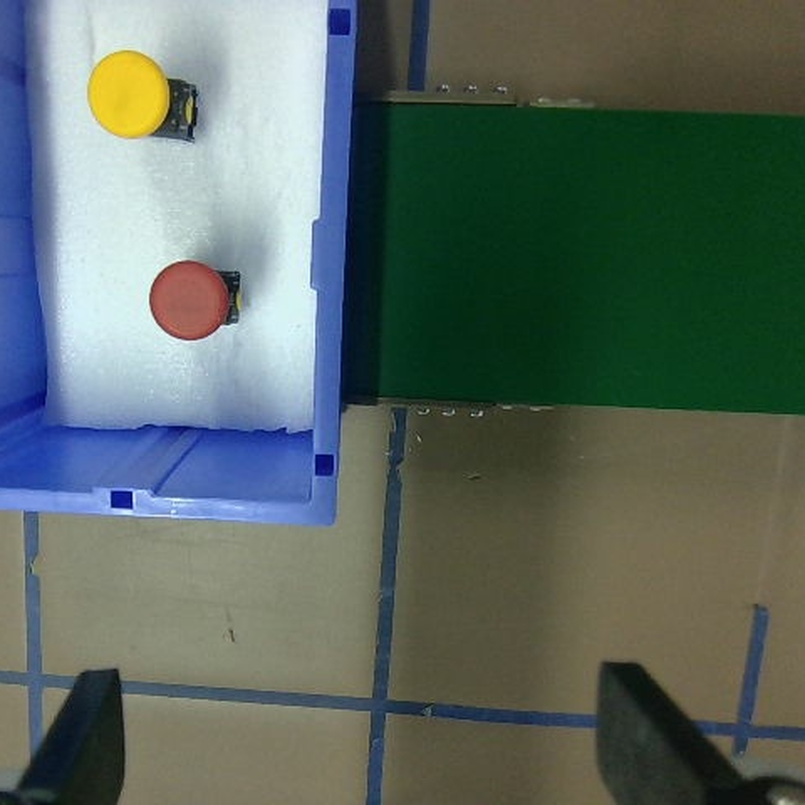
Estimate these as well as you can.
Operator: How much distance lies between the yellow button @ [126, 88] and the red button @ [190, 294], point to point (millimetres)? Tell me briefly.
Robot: About 98 mm, straight-line.
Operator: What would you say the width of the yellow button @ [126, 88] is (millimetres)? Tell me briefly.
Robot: Roughly 37 mm.
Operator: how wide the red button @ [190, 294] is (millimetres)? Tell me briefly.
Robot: Roughly 38 mm.
